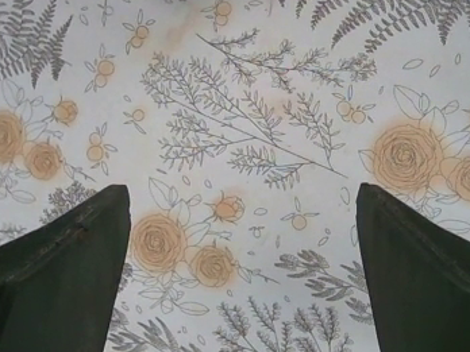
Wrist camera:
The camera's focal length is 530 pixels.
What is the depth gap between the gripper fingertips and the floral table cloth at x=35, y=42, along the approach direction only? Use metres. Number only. 0.221
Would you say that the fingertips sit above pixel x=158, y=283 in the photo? yes
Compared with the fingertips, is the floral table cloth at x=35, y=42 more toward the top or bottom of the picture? top
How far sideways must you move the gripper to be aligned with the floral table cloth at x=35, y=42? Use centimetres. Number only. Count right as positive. -15.8
